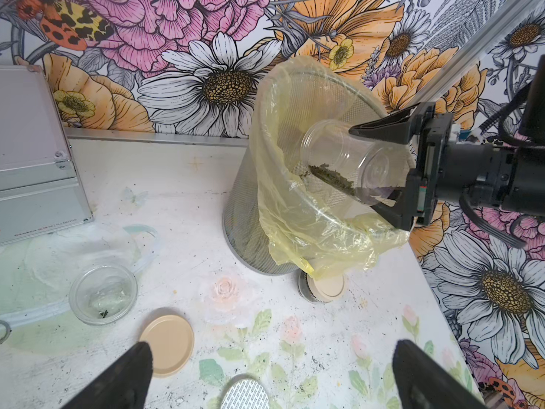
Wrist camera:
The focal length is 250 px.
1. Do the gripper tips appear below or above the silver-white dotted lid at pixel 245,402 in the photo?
above
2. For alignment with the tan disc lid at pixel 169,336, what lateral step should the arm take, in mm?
left: 167 millimetres
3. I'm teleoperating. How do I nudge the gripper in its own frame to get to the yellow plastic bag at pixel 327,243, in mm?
right: 58 millimetres; down: 68 millimetres; forward: 179 millimetres
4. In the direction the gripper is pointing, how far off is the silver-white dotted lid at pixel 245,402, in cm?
roughly 16.4 centimetres
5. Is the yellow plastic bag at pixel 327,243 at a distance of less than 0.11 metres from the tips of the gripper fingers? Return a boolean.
false
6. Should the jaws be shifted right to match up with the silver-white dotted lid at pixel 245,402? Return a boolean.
false
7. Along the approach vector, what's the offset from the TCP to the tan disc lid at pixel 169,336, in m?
roughly 0.205 metres
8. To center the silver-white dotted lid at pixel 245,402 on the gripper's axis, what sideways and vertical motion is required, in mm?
left: 48 millimetres; down: 337 millimetres
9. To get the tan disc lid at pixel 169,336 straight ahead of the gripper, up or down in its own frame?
down
